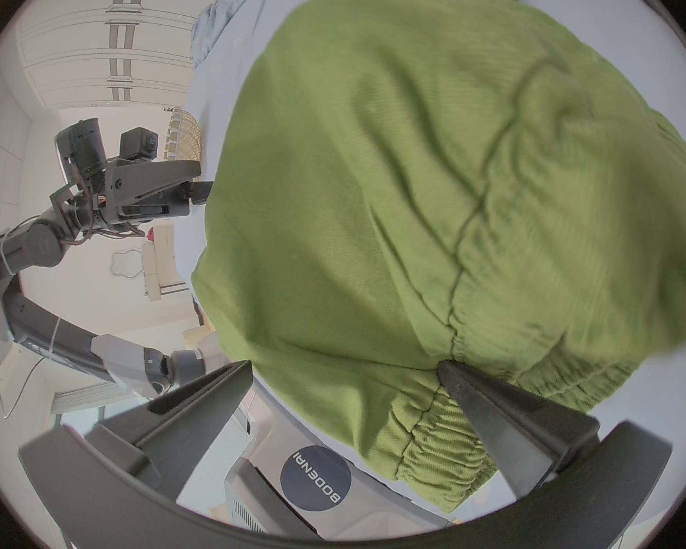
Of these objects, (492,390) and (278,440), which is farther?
(278,440)

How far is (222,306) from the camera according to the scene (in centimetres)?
13.9

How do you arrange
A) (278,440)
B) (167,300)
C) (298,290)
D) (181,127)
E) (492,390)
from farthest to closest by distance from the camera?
(167,300), (181,127), (278,440), (298,290), (492,390)

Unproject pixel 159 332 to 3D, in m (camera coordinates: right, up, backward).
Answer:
(-2.813, -0.912, -2.385)

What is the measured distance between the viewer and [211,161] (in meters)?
0.300

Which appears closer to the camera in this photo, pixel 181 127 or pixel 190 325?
pixel 181 127

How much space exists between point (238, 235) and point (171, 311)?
3.554 meters

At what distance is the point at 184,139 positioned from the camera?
0.289 m

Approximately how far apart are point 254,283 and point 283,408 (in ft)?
0.651

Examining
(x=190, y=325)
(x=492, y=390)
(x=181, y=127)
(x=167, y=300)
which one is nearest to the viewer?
(x=492, y=390)

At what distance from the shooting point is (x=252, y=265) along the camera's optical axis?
0.136 metres

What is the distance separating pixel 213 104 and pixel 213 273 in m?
0.420

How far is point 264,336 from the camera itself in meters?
0.132

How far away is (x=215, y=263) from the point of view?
141mm

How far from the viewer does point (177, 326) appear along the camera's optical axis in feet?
8.582

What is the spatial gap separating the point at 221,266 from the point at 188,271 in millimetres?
613

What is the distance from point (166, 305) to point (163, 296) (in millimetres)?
154

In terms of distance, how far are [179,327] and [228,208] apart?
11.990 feet

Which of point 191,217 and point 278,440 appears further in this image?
point 191,217

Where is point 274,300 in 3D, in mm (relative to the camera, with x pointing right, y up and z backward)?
(-45, -17, -131)

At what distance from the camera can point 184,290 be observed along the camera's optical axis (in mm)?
2639

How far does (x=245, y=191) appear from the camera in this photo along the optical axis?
13.9 cm

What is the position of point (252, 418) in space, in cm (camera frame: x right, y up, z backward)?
(-13.7, -22.1, -25.7)
